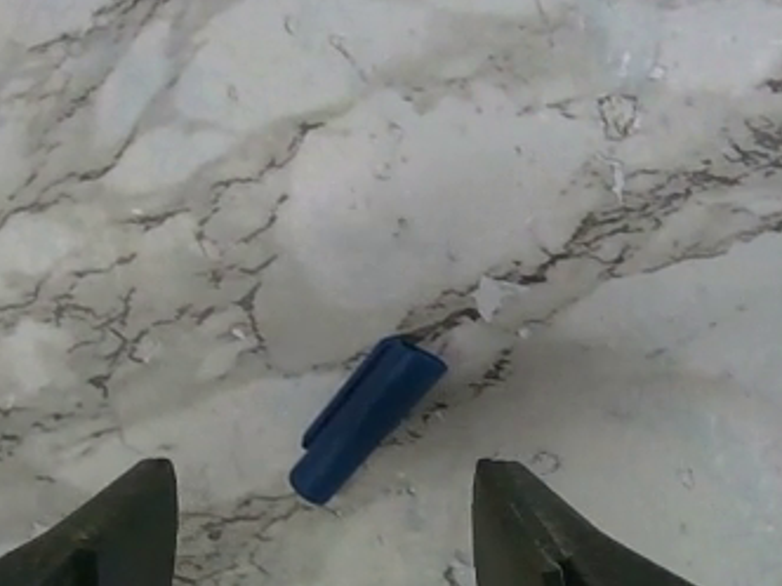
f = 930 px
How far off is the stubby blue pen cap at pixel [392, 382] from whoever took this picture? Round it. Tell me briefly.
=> That's 7 inches.
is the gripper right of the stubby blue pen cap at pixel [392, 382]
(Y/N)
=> N
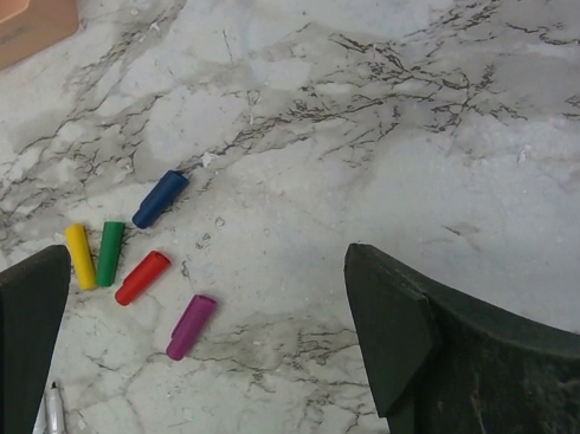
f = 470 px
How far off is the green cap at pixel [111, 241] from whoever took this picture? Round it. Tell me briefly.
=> That's 11 inches.
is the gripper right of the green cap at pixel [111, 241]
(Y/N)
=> Y
